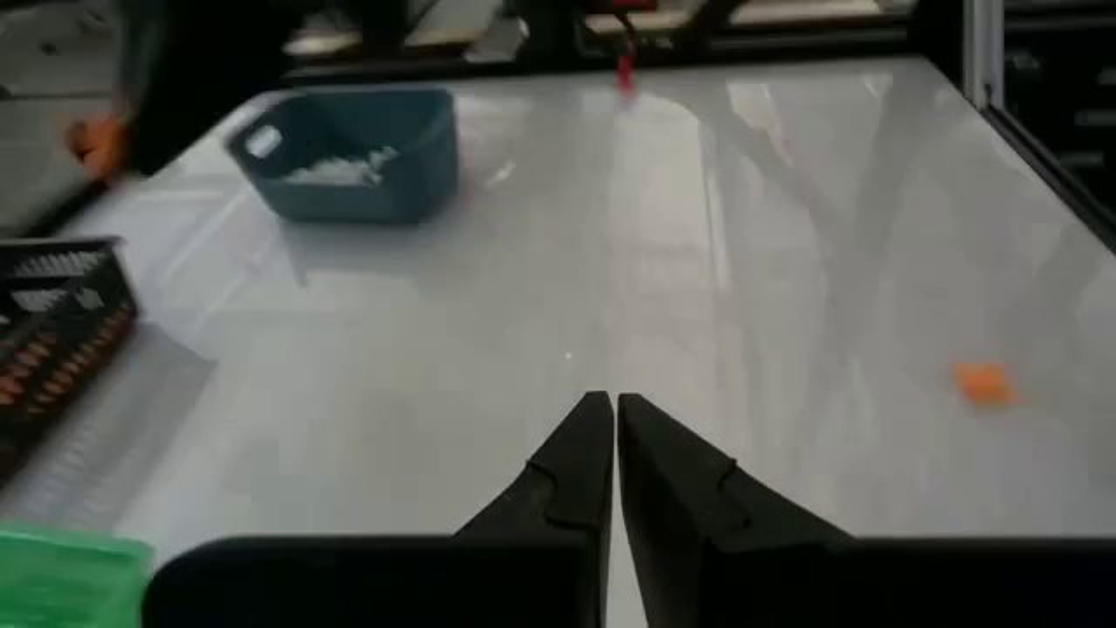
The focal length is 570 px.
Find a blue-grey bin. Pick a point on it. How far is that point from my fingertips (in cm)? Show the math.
Where the fingertips would meet: at (615, 418), depth ≈ 11.0 cm
Blue-grey bin: at (323, 124), depth ≈ 44.6 cm
Forward = object depth - fingertip depth = 44.6 - 11.0 = 33.6 cm
Right of the fingertips ≈ -20.0 cm
Down from the fingertips ≈ -17.3 cm
Distance = √(forward² + right² + down²) = √(33.6² + (-20.0)² + (-17.3)²) = 42.8 cm
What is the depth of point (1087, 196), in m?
0.35
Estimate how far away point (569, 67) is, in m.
0.56
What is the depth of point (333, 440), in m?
0.27
